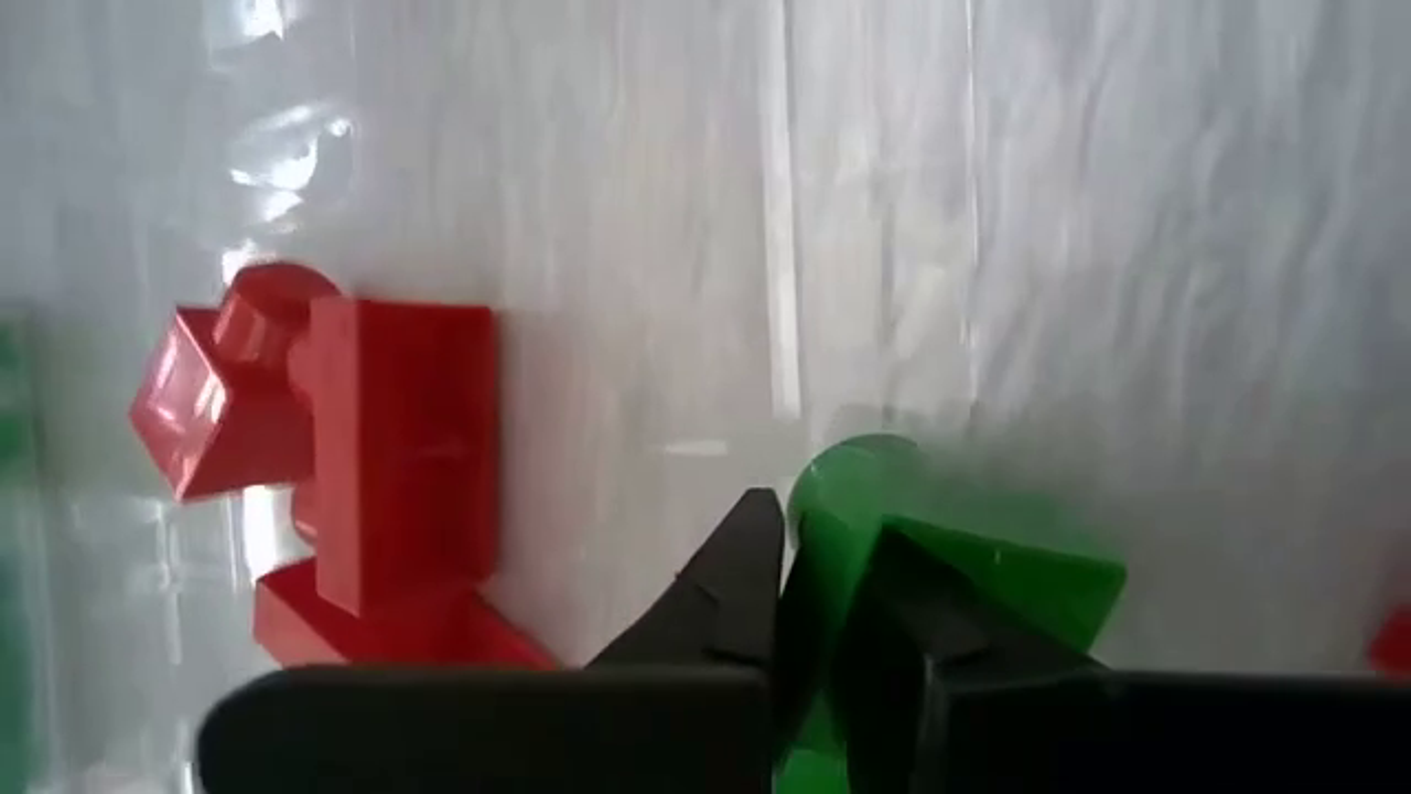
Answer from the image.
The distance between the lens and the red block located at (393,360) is six inches.
